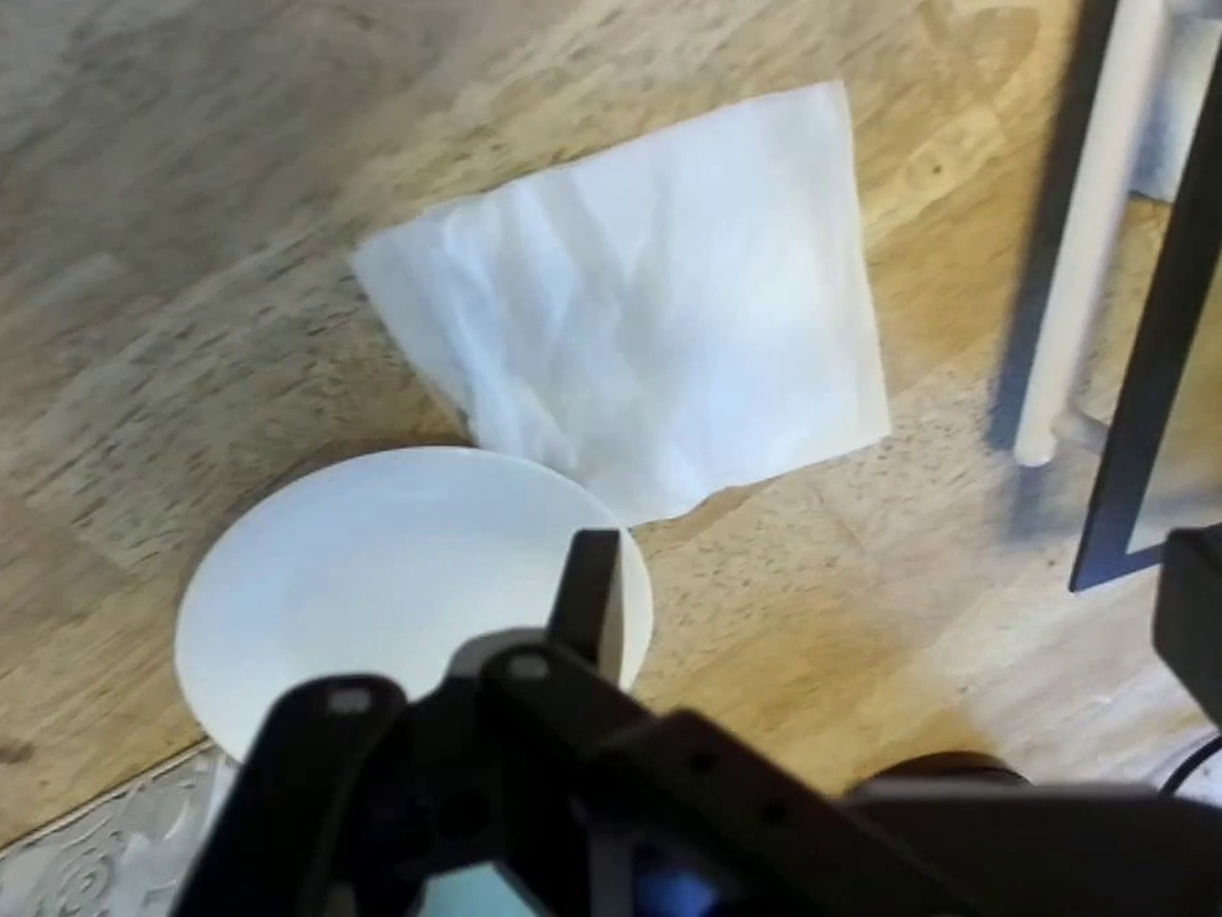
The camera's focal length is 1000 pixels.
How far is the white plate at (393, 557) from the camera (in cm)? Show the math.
True size ≈ 15.8 cm
Edges: (175, 656), (595, 499)
Apparent size = √((595 − 175)² + (656 − 499)²) = 448 px
Distance = focal length × true size / apparent size = 1000 × 15.8 / 448 = 35.3 cm
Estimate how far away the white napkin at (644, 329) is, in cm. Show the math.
True size ≈ 15.5 cm
Edges: (446, 398), (863, 255)
Apparent size = √((863 − 446)² + (398 − 255)²) = 441 px
Distance = focal length × true size / apparent size = 1000 × 15.5 / 441 = 35.1 cm
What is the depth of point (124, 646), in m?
0.363
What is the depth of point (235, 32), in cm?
27.6
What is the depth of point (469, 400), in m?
0.340
